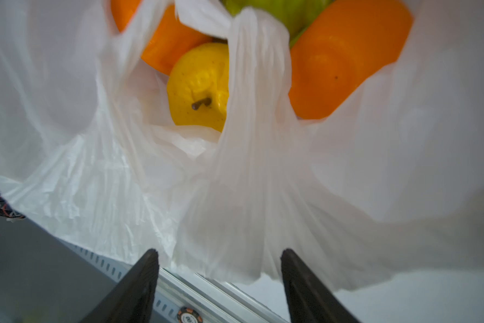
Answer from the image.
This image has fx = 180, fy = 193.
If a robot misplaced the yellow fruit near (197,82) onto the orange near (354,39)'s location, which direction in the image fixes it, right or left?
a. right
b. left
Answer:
b
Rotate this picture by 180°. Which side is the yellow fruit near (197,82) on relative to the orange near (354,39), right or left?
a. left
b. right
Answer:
b
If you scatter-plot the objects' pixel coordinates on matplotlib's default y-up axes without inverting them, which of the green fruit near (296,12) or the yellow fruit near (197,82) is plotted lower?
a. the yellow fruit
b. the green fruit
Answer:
b
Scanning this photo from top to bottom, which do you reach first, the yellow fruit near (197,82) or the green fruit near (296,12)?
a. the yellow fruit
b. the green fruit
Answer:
b
